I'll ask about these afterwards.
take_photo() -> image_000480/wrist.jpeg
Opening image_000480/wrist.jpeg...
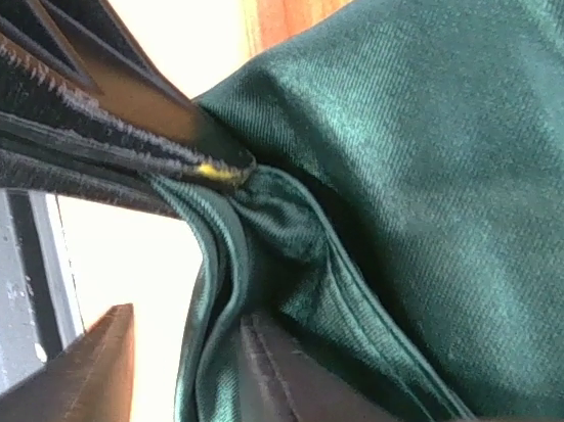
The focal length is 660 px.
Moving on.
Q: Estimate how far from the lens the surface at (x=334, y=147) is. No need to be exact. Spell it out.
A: Five inches
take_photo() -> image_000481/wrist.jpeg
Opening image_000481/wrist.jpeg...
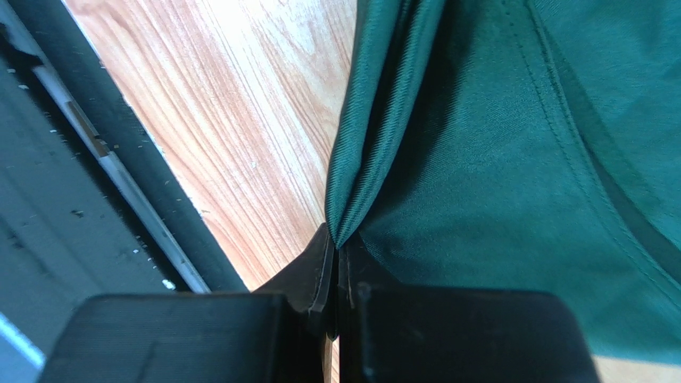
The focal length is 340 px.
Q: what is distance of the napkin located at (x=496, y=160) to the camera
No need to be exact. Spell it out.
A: Five inches
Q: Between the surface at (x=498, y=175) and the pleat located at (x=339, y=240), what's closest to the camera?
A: The pleat located at (x=339, y=240)
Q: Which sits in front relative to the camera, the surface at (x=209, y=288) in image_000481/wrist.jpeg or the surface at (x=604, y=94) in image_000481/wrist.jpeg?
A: The surface at (x=604, y=94) in image_000481/wrist.jpeg
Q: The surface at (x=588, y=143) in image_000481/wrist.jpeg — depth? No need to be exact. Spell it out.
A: Five inches
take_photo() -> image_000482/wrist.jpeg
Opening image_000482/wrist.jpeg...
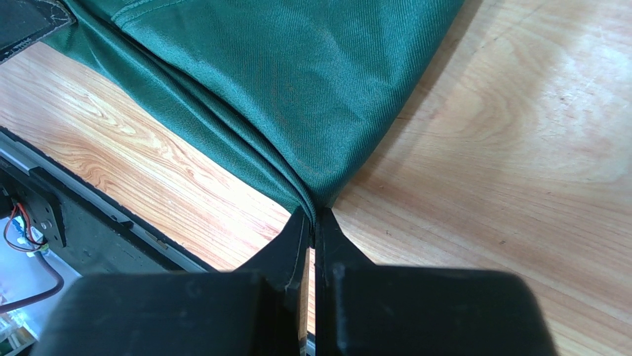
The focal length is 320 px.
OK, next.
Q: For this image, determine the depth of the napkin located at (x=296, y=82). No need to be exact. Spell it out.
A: Five inches
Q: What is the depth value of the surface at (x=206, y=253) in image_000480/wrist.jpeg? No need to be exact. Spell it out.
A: Five inches
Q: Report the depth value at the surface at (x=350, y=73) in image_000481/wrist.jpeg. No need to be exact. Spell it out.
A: Five inches
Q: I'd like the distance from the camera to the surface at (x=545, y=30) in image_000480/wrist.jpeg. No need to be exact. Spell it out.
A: Four inches
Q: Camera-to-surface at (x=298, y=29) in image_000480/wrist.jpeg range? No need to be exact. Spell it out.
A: Five inches
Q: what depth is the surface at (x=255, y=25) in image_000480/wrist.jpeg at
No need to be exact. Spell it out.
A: Six inches
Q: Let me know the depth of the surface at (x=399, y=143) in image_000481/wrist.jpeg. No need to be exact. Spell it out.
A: Five inches
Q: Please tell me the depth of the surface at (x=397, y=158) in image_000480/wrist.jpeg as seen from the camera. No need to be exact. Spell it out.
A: Four inches
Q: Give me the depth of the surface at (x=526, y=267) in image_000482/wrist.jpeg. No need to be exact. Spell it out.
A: Five inches
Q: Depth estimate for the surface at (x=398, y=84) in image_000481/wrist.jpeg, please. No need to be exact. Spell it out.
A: Five inches
